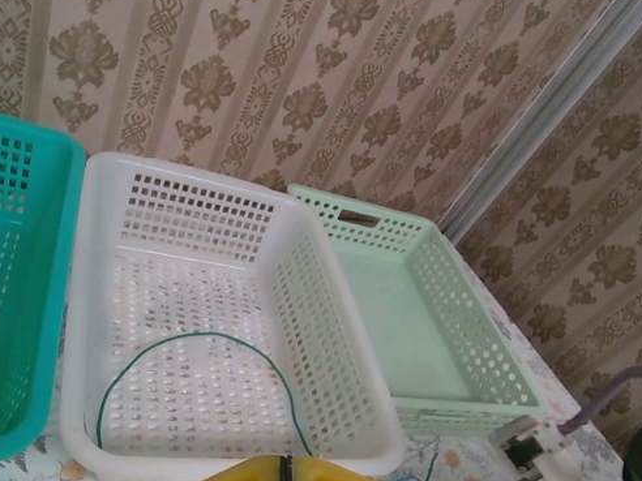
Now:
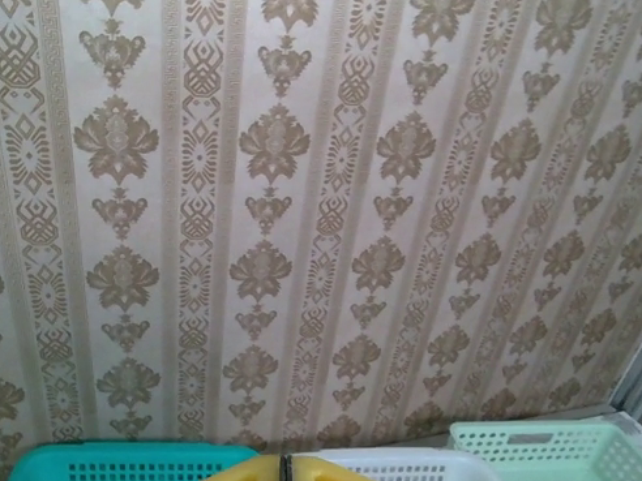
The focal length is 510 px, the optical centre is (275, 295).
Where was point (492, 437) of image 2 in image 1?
[325, 207]
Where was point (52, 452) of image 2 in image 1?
out of view
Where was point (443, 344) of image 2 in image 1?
[300, 103]
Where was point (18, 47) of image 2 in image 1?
out of view
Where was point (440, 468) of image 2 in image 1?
[268, 208]
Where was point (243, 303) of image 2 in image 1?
out of view
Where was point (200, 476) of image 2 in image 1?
[4, 153]
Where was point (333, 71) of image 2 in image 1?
out of view
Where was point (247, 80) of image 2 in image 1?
out of view
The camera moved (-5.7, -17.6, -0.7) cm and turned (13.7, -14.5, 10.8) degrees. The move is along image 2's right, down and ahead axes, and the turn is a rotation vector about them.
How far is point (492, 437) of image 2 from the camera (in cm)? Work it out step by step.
Match in image 1: (325, 207)
Lens distortion: small
With the camera's turn undone = (325, 207) rotated by (-13.7, 14.5, -10.8) degrees = (453, 308)
Shift in y = 308 - 437 = -129 px
Pixels from centre = 308 - 295 = 13 px
Depth = (focal length × move down - pixels from centre × move ahead) / shift = (510 × (-17.6) - 13 × (-0.7)) / (-129) = (-8976 - (-9.1)) / (-129) = -8966.9 / (-129) = 69.5 cm
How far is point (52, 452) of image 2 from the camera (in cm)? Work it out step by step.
Match in image 1: out of view, so can't triangulate
Estimated depth ≈ 53.4 cm
